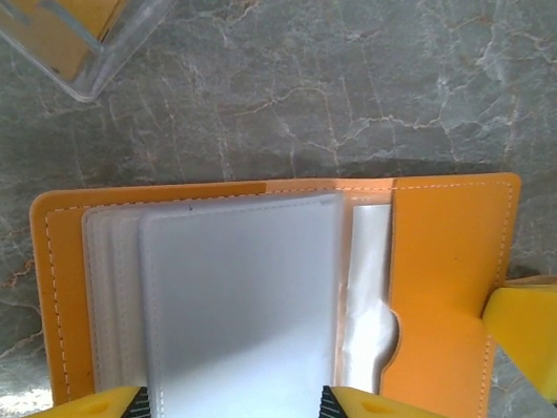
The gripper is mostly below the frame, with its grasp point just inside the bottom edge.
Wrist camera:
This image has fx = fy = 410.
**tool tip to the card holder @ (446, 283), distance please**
The card holder @ (446, 283) lies roughly 9.2 cm from the fingertips.

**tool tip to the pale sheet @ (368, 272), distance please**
The pale sheet @ (368, 272) lies roughly 6.1 cm from the fingertips.

